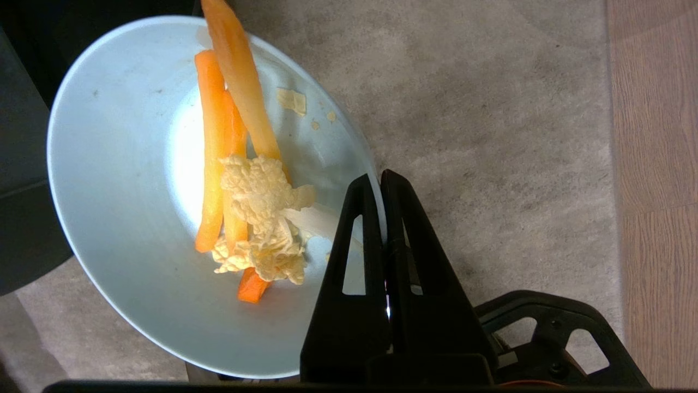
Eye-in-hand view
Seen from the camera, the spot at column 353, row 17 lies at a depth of 637 mm.
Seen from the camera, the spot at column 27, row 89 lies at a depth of 283 mm.
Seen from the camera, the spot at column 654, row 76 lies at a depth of 614 mm.
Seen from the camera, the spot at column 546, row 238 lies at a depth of 731 mm.
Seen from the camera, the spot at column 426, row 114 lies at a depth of 674 mm.
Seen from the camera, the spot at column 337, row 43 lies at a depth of 654 mm.
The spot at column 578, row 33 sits 606 mm from the camera.
